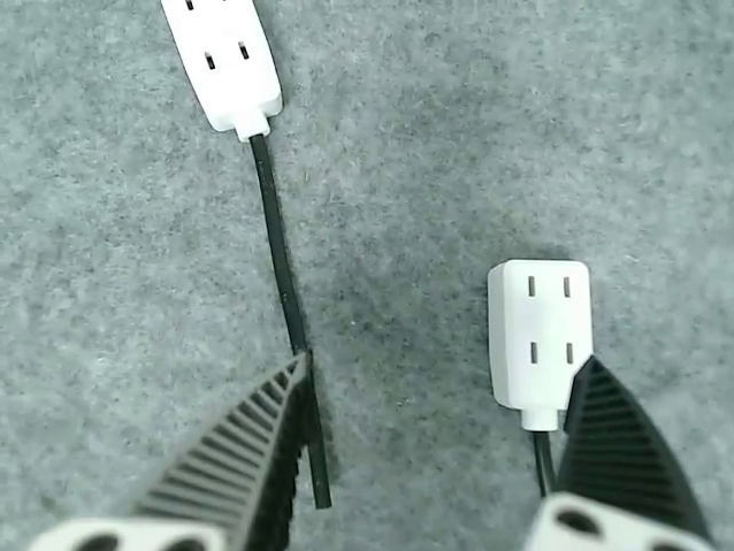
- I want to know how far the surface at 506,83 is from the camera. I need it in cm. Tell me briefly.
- 17.6 cm or so.
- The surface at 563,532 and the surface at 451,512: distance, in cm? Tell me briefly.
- About 10.8 cm.
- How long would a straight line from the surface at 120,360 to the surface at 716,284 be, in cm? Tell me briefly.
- Close to 19.9 cm.
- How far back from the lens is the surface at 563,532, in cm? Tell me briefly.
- Approximately 7.4 cm.
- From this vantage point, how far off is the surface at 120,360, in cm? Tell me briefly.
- Around 16.2 cm.
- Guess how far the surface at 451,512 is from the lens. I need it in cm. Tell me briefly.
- Close to 17.4 cm.
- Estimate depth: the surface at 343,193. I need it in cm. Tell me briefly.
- Roughly 17.1 cm from the viewpoint.
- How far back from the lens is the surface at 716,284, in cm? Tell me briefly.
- I'd say 18.2 cm.
